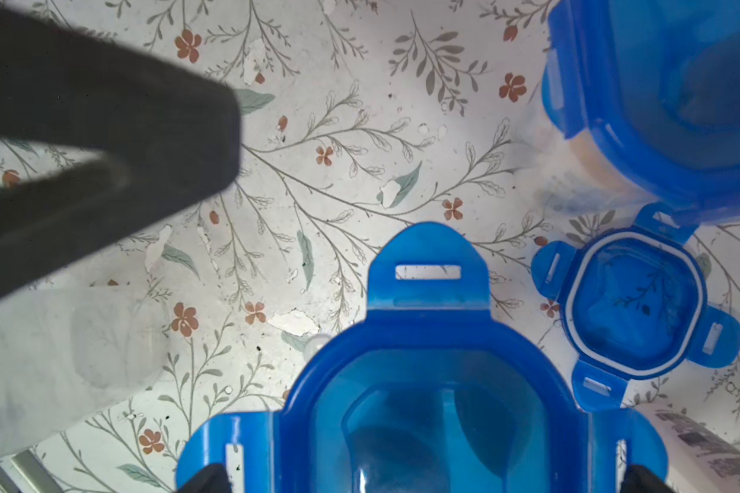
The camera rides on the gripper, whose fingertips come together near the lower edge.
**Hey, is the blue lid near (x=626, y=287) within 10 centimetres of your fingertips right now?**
no

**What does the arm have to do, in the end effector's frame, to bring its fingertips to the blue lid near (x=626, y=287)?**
right 12.2 centimetres, then down 3.4 centimetres, then forward 15.2 centimetres

